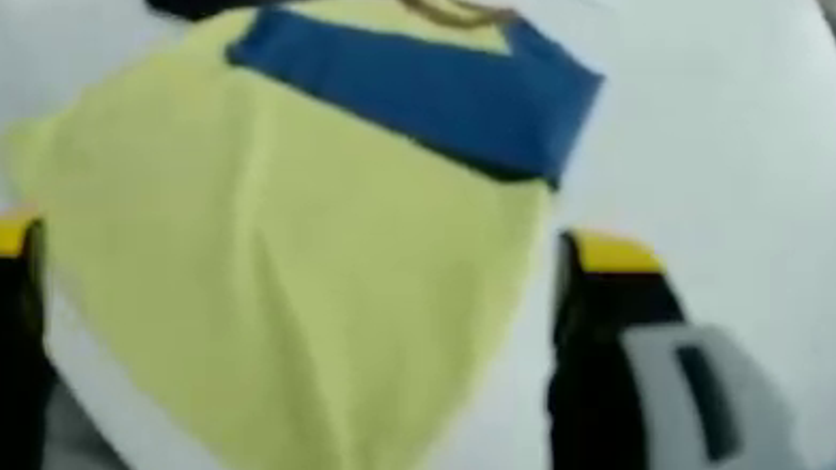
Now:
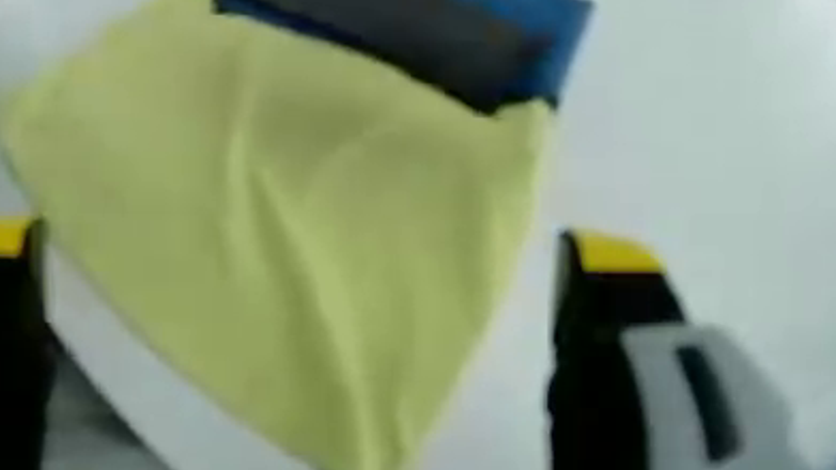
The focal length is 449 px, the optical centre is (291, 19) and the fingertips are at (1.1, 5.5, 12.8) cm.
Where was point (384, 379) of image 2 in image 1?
[369, 438]
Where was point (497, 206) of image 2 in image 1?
[491, 279]
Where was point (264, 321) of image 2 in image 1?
[257, 371]
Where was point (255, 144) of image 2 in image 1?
[258, 202]
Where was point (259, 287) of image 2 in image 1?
[255, 337]
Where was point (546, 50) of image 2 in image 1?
[553, 123]
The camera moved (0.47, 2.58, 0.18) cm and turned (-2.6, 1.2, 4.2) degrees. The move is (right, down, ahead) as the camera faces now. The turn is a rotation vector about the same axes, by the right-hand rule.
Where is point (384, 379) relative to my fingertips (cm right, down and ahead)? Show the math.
Match in image 1: (369, 438)
Lens distortion: too large to triangulate
Depth: about 14.2 cm
Right of the camera: about 3.9 cm
Down from the camera: about 15.3 cm
From the fingertips = (right, down, depth) - fingertips = (3.9, 15.3, 14.2) - (1.1, 5.5, 12.8) = (2.8, 9.8, 1.4) cm
Is that point where the fingertips would close? no
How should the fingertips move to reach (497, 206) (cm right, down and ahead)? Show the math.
Match in image 1: (491, 279)
Lens distortion: too large to triangulate
Depth: about 20.4 cm
Right of the camera: about 10.8 cm
Down from the camera: about 9.8 cm
From the fingertips = (right, down, depth) - fingertips = (10.8, 9.8, 20.4) - (1.1, 5.5, 12.8) = (9.7, 4.3, 7.6) cm
Is that point where the fingertips would close? no
